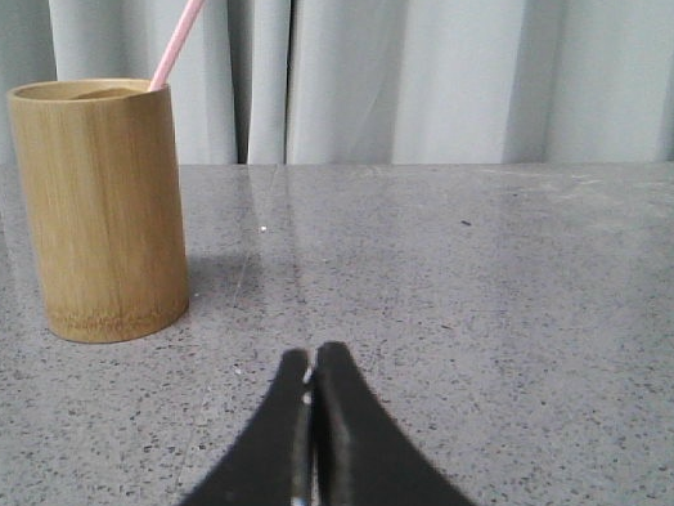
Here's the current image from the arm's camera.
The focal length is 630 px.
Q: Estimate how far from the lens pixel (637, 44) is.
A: 0.662 metres or so.
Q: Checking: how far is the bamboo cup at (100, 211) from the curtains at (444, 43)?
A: Roughly 0.471 metres in a straight line.
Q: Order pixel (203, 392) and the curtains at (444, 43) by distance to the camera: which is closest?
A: Pixel (203, 392) is nearer.
